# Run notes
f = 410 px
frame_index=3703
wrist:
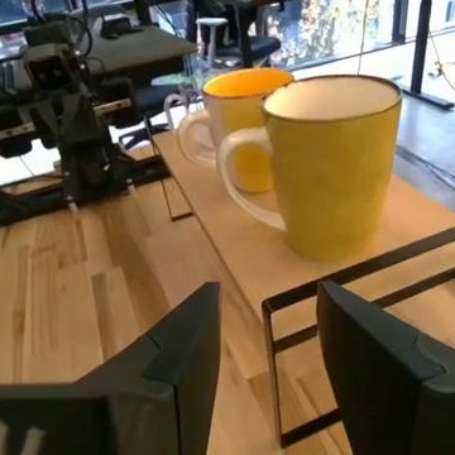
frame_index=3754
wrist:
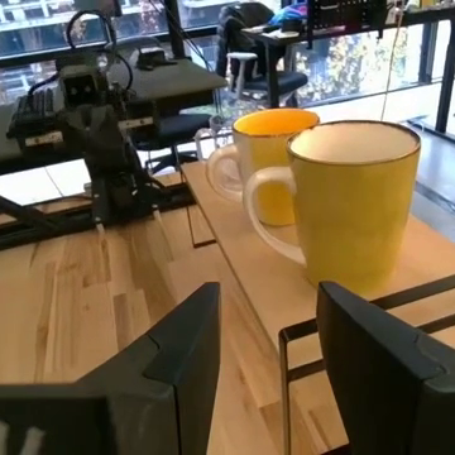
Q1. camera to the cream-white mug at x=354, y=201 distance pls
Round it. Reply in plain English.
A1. The estimated depth of the cream-white mug at x=354, y=201 from the camera is 11 inches.

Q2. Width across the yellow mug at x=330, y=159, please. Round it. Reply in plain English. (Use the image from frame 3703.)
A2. From the image, the width of the yellow mug at x=330, y=159 is estimated at 5 inches.

